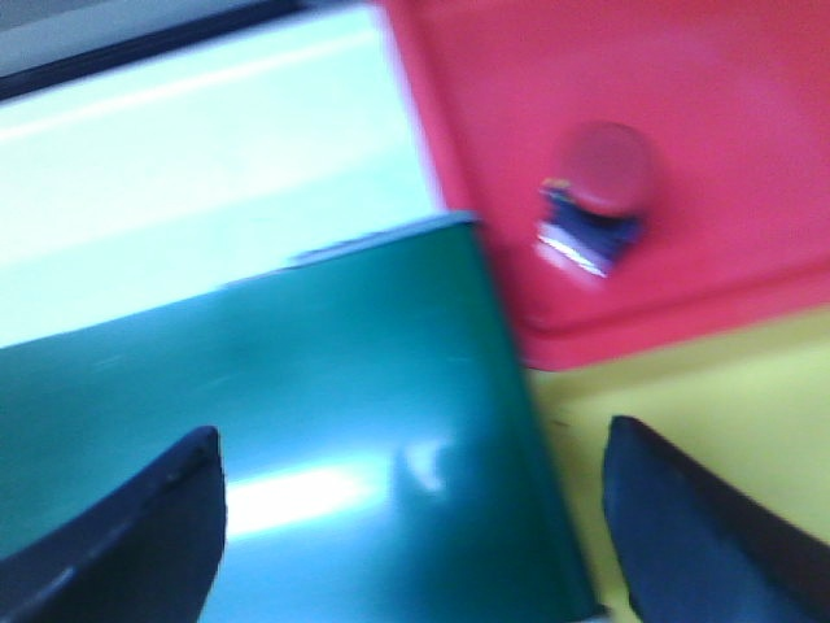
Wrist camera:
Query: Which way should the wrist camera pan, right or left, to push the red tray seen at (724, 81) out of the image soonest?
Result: Left.
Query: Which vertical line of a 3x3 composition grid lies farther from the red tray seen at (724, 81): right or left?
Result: Left.
